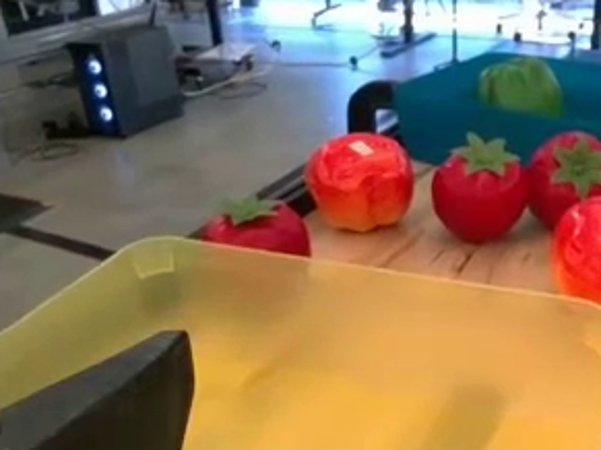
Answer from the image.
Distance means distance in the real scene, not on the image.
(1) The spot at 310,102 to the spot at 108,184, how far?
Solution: About 4.4 ft
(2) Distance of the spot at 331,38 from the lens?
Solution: About 16.7 ft
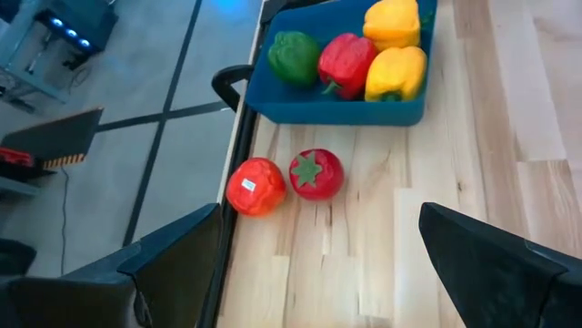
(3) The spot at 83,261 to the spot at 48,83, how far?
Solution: About 6.7 ft
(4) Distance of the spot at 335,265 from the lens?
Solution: About 1.2 ft
